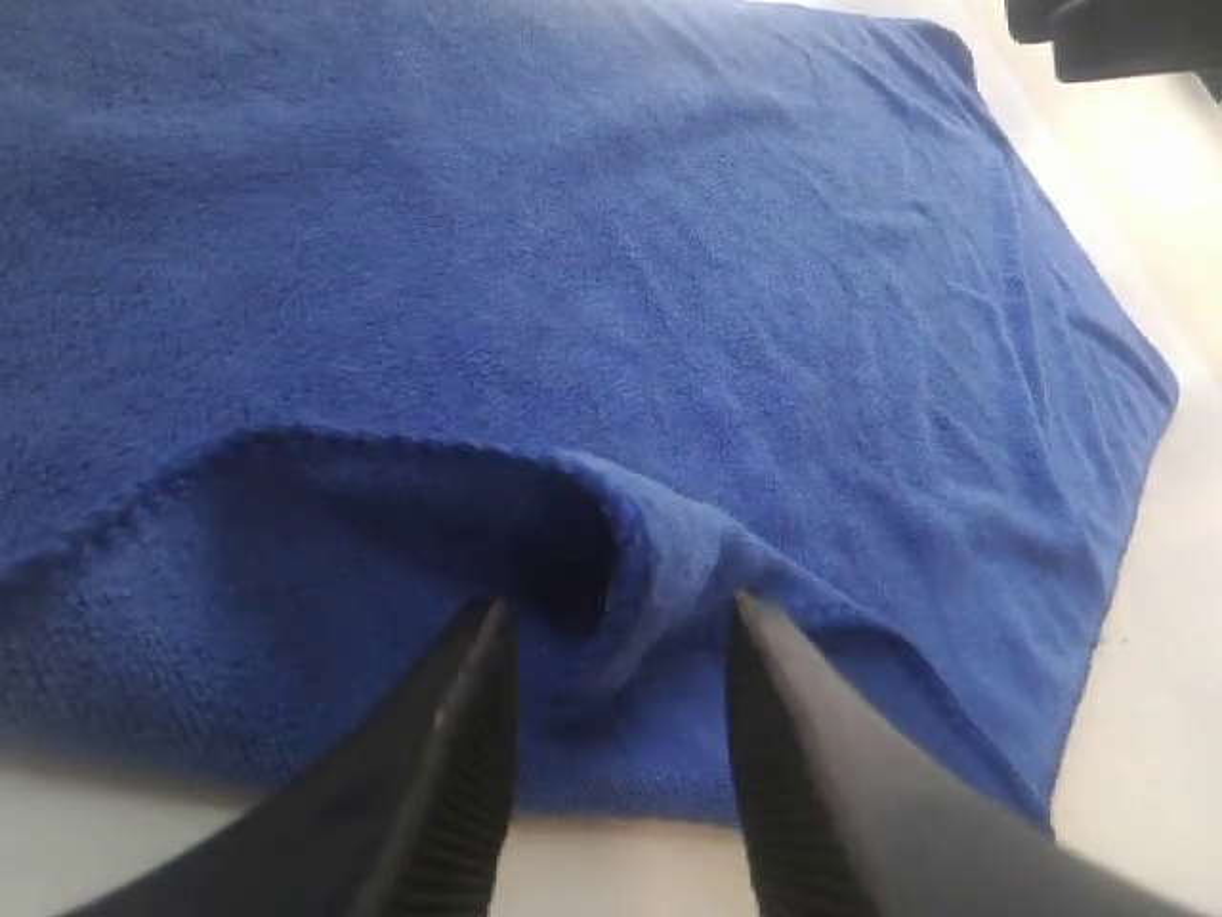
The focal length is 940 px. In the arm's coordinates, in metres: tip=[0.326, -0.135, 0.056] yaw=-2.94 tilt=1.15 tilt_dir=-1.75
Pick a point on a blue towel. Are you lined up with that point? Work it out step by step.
Blue towel: at (608, 314)
Where the gripper would land, going straight down: (446, 752)
Offset right in the image ≈ 0.031 m
Offset up in the image ≈ 0.110 m
Image right, in the arm's axes = (cos(yaw), sin(yaw)) = (cos(-2.94), sin(-2.94)) = (-0.980, -0.200)
Image up, in the arm's axes = (-sin(yaw), cos(yaw)) = (0.200, -0.980)
Move = offset right * image right + offset up * image up = 0.031 * (-0.980, -0.200) + 0.110 * (0.200, -0.980) = (-0.008, -0.114) m
Target = tip + move = (0.326, -0.135) + (-0.008, -0.114) = (0.318, -0.249) m
Length of the move = sqrt((-0.008)^2 + (-0.114)^2) = 0.114 m
Lined up (within 0.02 m)? 0.114 >= 0.02, so no
